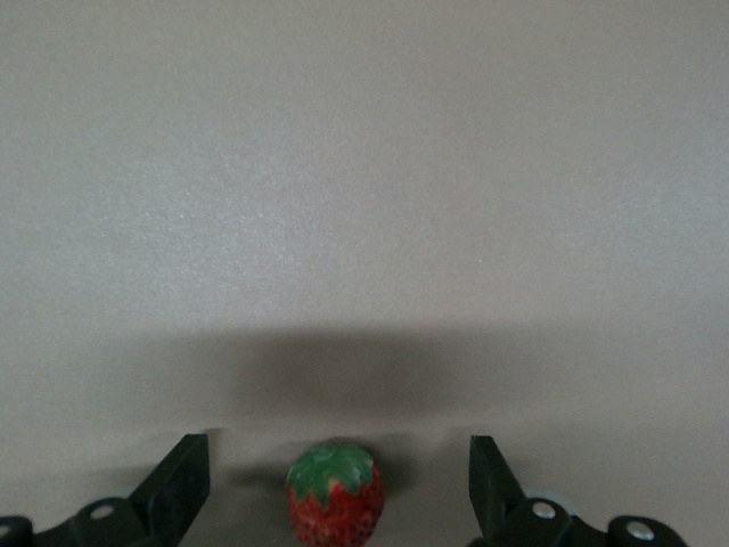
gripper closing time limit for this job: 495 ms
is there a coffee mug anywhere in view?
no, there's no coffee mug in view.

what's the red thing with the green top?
a strawberry, maybe a fake one

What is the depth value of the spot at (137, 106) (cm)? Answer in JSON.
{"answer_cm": 15.2}

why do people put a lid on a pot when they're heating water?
the lid keeps heat and steam in, so the water boils faster.

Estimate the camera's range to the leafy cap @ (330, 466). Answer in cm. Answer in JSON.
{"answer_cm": 14.2}

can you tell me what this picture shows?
a strawberry with a green top sits between two black gripper fingers on a plain greyish-beige surface.

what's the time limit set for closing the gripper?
495 ms

